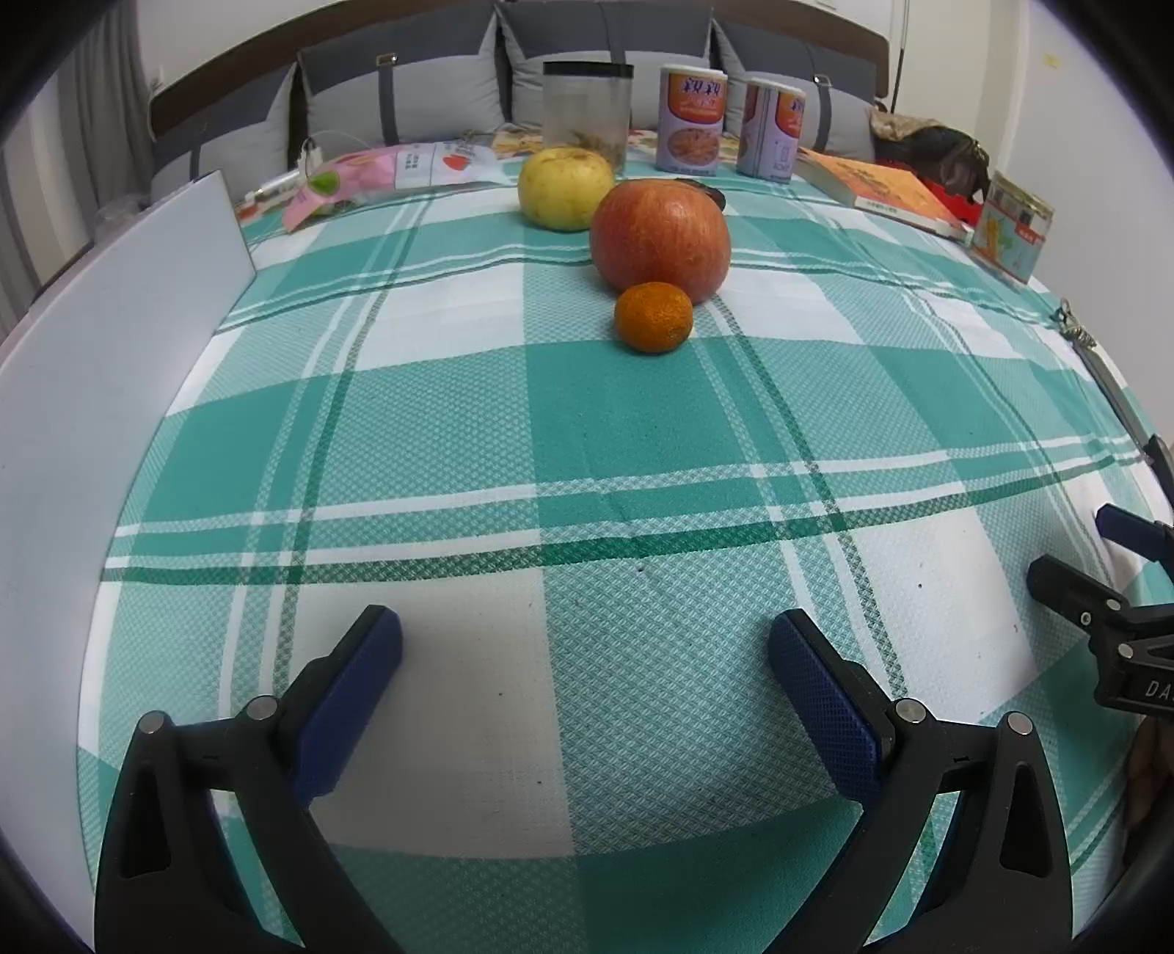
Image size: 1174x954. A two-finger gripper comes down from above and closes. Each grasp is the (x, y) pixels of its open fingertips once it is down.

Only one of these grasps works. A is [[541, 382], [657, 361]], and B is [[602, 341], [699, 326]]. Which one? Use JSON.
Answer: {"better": "B", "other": "misses"}

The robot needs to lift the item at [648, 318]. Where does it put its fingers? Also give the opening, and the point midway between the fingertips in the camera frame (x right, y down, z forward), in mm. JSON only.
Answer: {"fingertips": [[585, 321], [719, 346]], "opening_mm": 57, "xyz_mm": [29, -63, 178]}

